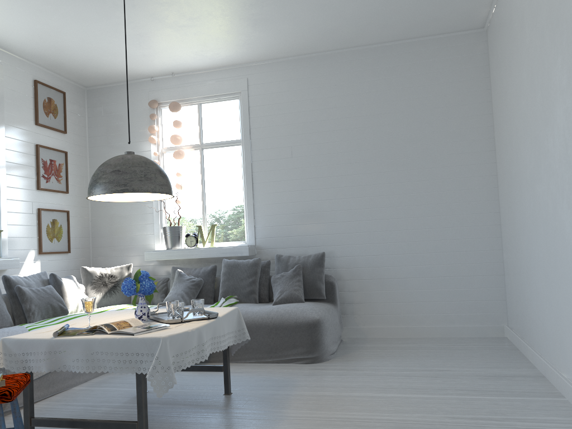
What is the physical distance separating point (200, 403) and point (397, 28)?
15.2 ft

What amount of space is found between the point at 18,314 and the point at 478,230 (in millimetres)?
5188

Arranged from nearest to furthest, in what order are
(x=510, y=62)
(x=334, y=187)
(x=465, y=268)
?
(x=510, y=62)
(x=465, y=268)
(x=334, y=187)

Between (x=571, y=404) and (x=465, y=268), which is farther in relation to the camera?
(x=465, y=268)

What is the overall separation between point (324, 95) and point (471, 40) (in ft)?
6.21

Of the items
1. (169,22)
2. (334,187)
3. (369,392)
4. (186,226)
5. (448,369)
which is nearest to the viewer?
(369,392)

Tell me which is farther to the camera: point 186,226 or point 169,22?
point 186,226

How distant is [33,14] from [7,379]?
3.97 metres

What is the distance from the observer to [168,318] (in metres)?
3.49

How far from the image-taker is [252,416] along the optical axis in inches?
138

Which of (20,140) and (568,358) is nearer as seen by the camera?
(568,358)

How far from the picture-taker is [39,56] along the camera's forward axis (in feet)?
20.0

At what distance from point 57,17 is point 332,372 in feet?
14.9

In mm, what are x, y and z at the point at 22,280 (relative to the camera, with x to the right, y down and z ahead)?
(-2836, 610, 5332)

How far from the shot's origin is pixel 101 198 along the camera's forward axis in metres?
3.66

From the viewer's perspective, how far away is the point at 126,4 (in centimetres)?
495

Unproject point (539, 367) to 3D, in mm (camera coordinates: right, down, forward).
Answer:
(2181, 1235, 4255)

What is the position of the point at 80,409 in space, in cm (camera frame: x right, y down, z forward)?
(-160, 145, 385)

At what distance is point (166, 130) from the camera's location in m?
7.06

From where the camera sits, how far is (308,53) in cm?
647

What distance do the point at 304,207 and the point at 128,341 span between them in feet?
12.9

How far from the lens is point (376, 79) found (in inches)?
247

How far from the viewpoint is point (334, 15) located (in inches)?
214
